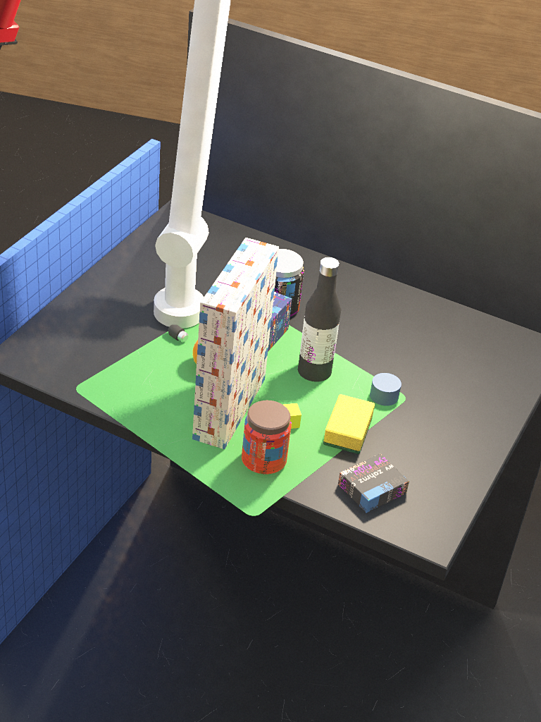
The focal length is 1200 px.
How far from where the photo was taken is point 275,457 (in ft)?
6.120

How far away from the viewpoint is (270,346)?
2.125 metres

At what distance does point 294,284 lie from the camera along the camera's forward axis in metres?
2.152

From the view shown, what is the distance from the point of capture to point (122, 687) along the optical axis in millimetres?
2547

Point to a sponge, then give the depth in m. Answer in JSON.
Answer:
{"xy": [349, 424], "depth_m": 1.946}

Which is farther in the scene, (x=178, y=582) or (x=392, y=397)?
(x=178, y=582)

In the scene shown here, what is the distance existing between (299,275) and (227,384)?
1.263ft

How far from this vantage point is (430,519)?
1.846 metres

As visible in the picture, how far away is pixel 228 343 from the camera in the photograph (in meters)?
1.788

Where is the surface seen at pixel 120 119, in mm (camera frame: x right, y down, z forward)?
(-553, -892, 4420)

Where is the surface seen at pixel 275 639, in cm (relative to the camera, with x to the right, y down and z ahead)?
(1.2, 62.3, 267.5)

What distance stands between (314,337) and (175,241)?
0.947 feet

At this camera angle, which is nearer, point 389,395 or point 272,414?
point 272,414

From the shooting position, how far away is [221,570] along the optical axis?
2.816 meters

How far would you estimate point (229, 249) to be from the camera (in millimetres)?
2361

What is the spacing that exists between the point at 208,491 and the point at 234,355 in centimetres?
124.8

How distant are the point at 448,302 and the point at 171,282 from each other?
1.786ft

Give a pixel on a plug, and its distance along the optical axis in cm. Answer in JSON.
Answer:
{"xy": [177, 333], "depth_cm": 211.6}
